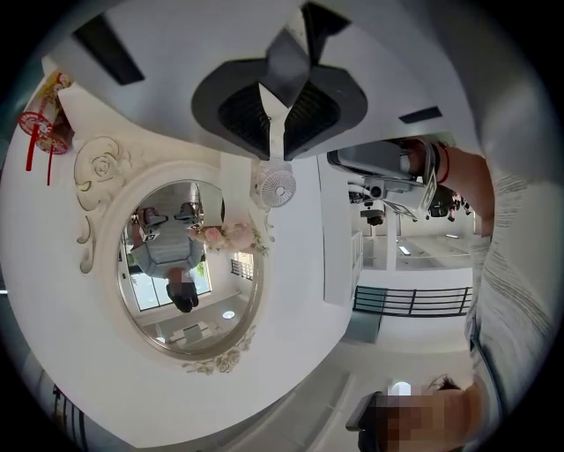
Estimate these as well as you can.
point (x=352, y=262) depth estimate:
114 centimetres
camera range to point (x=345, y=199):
107 centimetres
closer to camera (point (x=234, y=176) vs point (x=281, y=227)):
point (x=234, y=176)
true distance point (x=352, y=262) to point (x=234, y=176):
125 centimetres
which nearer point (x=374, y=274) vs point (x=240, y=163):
point (x=240, y=163)
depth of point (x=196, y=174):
33 centimetres
